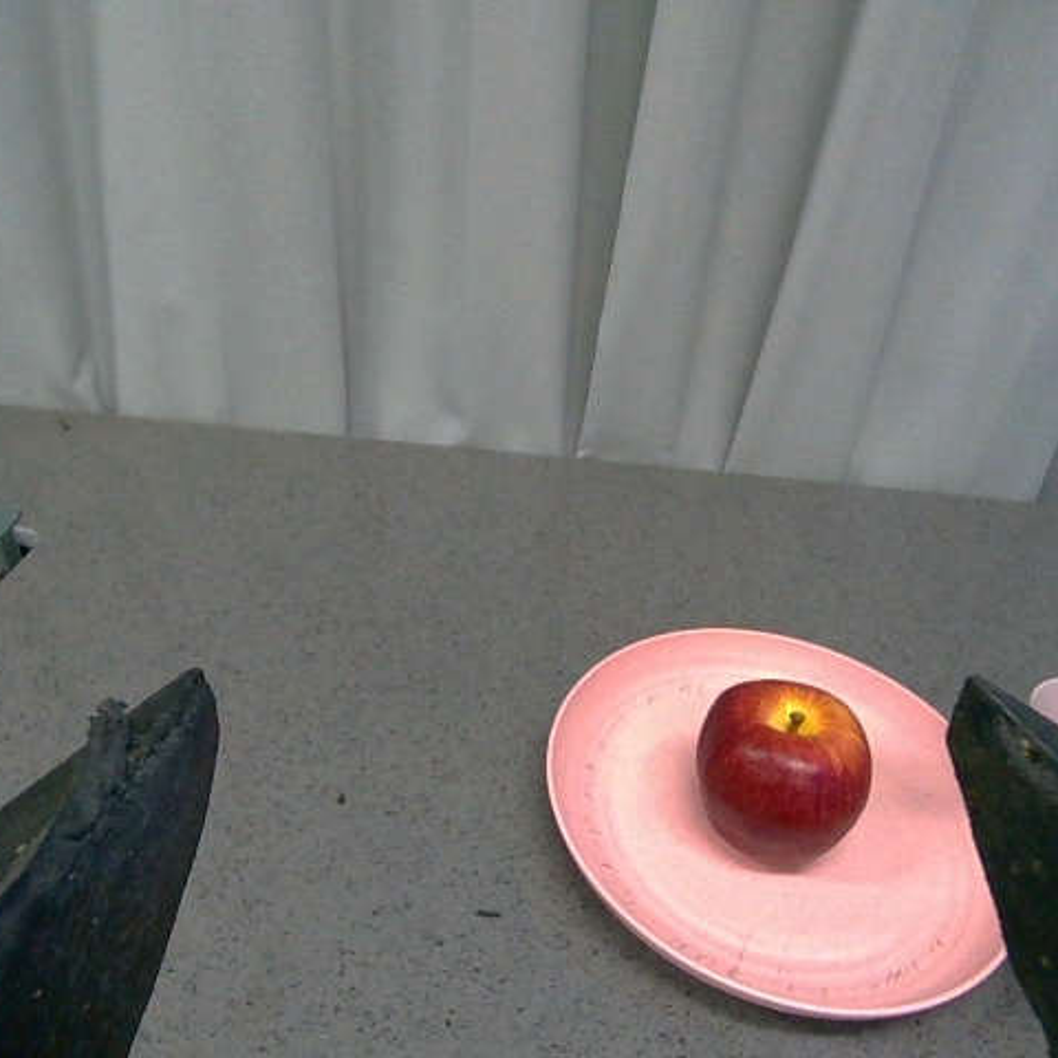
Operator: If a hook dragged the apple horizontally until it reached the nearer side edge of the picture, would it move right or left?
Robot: right
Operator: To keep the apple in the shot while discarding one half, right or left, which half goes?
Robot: left
